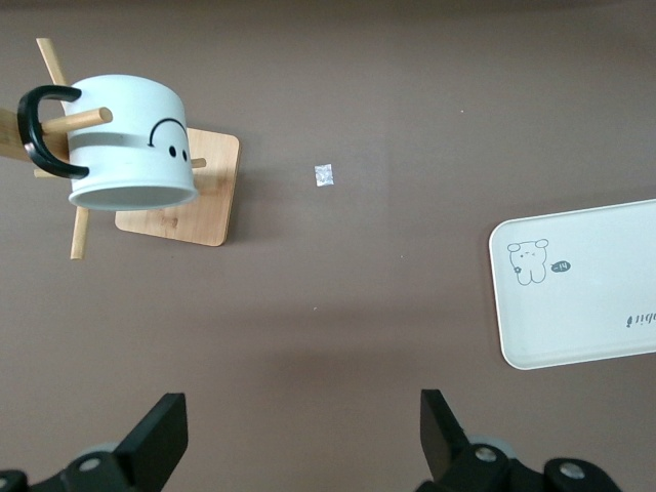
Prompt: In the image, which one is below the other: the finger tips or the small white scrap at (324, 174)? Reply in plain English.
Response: The finger tips appear below the small white scrap at (324, 174) in the image.

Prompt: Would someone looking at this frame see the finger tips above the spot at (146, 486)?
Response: Yes.

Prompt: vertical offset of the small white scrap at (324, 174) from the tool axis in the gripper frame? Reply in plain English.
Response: The TCP, moving up or down in the gripper's frame to center on the small white scrap at (324, 174), needs to go 0.135 m up.

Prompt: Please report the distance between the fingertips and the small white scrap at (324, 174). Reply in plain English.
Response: Straight-line range from the fingertips to the small white scrap at (324, 174): 0.444 m.

